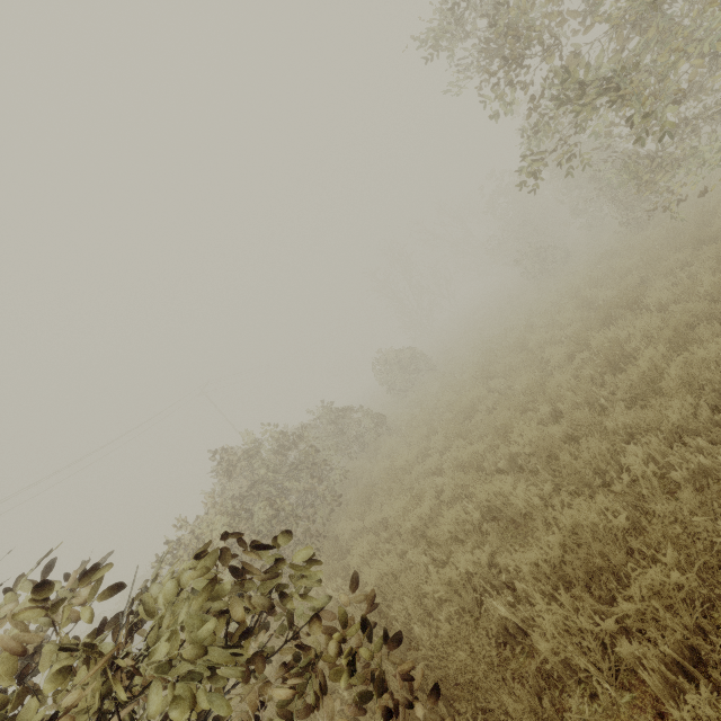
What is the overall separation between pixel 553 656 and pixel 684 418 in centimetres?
279

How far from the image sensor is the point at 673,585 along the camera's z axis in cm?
242

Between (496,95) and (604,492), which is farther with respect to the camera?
(496,95)

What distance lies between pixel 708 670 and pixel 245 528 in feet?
23.9

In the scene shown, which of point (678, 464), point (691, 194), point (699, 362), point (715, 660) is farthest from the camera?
point (691, 194)

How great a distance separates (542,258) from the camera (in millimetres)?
18422

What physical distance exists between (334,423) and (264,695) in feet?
36.1

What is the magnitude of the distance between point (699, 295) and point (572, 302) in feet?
13.1

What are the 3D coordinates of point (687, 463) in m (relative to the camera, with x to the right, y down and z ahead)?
(3.30, 1.04, 3.63)

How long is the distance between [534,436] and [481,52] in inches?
259

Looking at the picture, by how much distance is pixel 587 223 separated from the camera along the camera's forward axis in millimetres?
17938

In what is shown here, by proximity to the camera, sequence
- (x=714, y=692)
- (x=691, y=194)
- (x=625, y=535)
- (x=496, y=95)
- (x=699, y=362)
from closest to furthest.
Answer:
(x=714, y=692)
(x=625, y=535)
(x=699, y=362)
(x=496, y=95)
(x=691, y=194)

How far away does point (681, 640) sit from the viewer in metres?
2.41

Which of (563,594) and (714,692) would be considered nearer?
(714,692)

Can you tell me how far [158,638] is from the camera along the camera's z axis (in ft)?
6.78

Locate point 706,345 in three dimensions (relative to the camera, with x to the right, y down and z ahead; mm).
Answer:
(4238, -186, 4410)

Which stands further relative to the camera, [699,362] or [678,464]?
[699,362]

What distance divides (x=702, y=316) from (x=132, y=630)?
749 cm

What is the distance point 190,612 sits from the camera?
214 centimetres

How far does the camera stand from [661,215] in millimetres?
11164

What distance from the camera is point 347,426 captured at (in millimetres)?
14258
